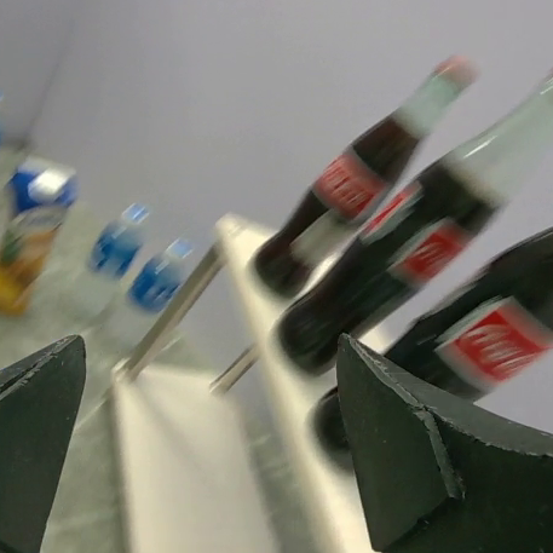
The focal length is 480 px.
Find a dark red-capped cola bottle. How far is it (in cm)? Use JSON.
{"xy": [540, 289], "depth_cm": 24.9}
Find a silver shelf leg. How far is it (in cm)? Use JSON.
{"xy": [150, 345], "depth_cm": 62.3}
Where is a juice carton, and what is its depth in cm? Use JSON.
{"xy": [42, 186], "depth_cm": 57.6}
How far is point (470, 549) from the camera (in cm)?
6.8
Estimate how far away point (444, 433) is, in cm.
7.7
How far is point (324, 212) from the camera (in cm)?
40.9
